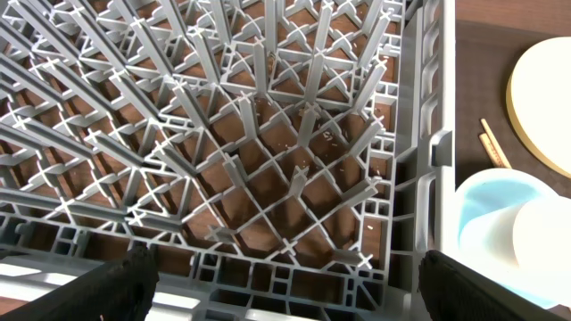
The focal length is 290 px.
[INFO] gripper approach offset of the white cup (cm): 8.9
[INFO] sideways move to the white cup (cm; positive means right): 16.4
